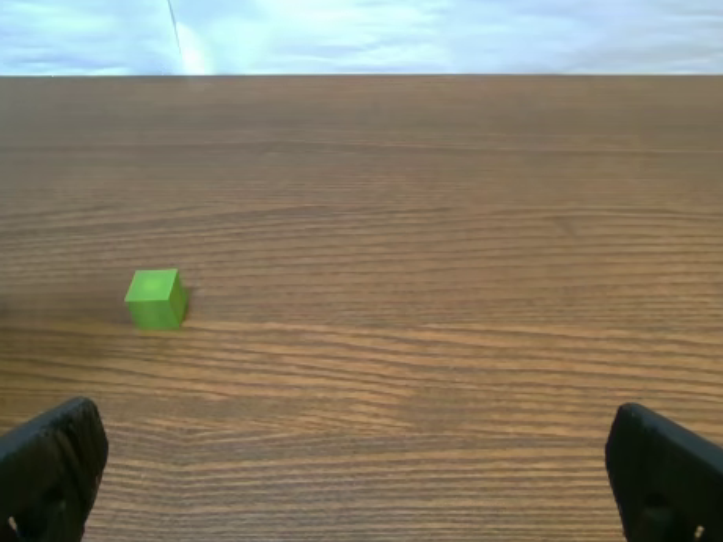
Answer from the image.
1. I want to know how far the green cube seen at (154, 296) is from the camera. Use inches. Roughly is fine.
Roughly 12in.
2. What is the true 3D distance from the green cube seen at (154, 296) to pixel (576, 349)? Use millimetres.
About 252mm.
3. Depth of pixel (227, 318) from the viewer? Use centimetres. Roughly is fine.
32cm.
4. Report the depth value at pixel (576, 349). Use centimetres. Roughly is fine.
Depth: 30cm.
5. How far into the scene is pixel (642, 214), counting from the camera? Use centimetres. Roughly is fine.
Looks like 40cm.
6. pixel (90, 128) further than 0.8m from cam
no
